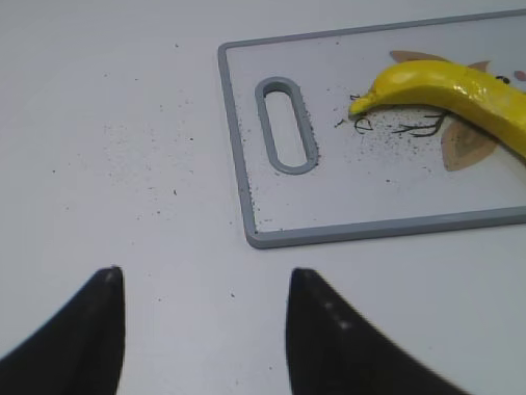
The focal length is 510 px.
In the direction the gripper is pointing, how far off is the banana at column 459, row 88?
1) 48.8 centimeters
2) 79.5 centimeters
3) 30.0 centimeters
3
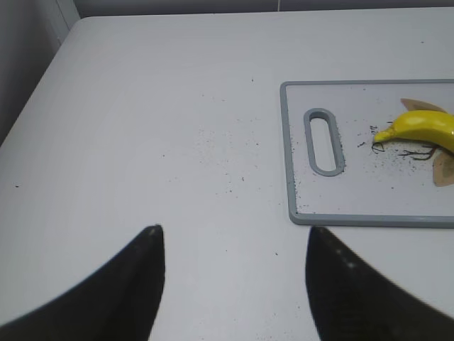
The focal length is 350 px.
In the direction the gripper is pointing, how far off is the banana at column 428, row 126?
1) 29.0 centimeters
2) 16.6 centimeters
1
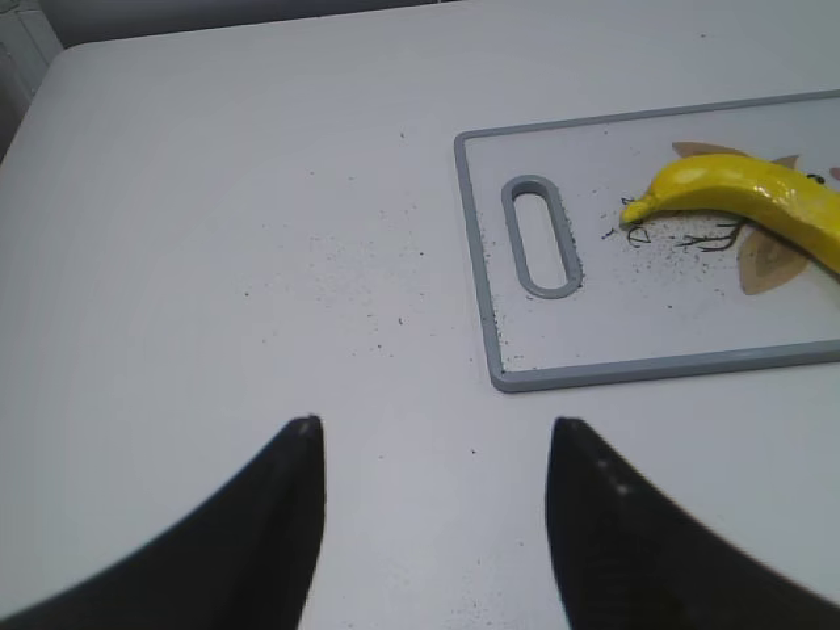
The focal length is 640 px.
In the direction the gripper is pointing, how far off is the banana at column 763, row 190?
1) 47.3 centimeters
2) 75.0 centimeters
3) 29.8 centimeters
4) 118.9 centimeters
3
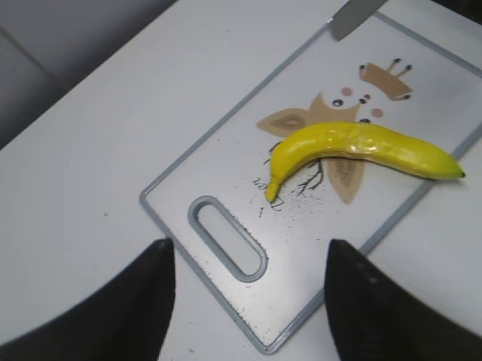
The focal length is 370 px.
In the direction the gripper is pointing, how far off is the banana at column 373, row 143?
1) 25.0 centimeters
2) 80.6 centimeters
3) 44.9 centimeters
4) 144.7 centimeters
1
